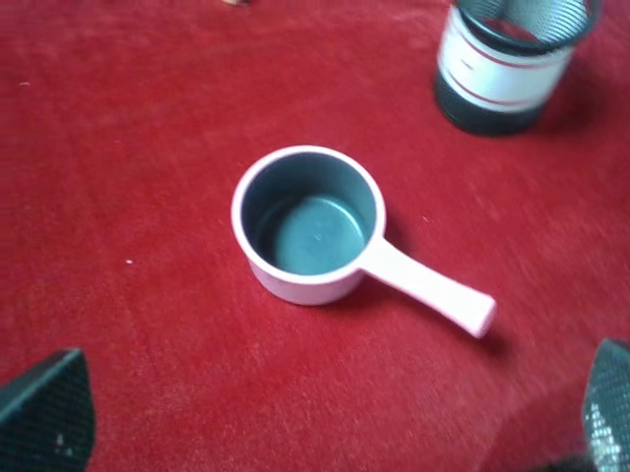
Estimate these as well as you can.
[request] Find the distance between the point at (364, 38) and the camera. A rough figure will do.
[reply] 464 mm.
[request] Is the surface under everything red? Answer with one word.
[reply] Yes
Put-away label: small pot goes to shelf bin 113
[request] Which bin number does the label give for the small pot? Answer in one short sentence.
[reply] The label says the small pot goes to shelf bin 113.
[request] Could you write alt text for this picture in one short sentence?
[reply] A small pink pot with a handle sits on a red cloth near a dark mesh cup.
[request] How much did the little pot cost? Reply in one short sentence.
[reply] I can't tell its price from the photo.
